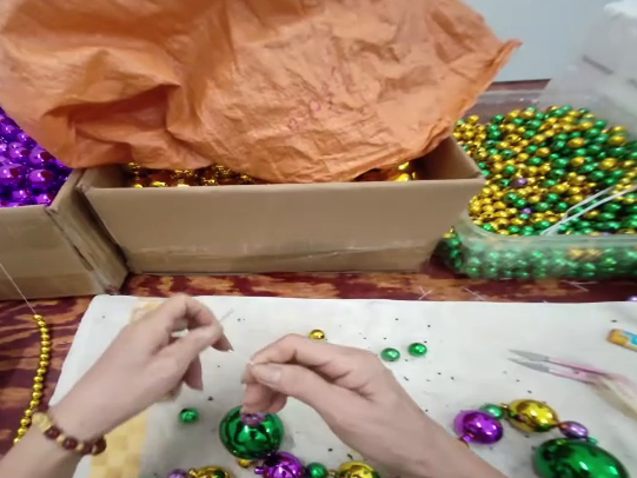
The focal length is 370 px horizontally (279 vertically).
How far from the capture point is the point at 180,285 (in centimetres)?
48.9

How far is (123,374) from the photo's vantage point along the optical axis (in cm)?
19.7

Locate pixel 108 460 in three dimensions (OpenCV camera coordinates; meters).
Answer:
(-0.198, 0.287, 0.299)

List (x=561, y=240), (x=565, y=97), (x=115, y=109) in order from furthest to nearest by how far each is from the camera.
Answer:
(x=565, y=97)
(x=561, y=240)
(x=115, y=109)

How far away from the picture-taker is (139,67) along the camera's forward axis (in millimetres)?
288

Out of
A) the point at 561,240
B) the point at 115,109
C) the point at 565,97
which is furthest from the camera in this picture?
the point at 565,97

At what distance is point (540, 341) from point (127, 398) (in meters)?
0.464

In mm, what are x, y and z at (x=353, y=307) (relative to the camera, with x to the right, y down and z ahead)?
(43, 118, 486)

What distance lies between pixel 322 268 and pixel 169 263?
0.689ft

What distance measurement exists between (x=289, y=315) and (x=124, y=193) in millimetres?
271

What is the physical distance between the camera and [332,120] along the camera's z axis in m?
0.354

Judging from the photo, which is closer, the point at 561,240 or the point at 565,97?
the point at 561,240

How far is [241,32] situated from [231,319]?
1.250 ft

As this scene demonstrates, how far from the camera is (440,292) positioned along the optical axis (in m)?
0.531

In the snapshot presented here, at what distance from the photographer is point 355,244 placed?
46.5 centimetres

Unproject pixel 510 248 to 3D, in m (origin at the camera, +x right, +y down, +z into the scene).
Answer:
(0.223, 0.018, 0.509)

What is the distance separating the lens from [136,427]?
332 mm

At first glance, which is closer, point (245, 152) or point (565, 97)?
point (245, 152)

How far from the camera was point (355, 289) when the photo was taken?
520 mm

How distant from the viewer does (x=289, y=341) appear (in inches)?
8.62

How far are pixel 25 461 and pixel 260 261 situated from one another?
36.3 cm

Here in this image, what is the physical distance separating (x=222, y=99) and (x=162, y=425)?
1.391 ft
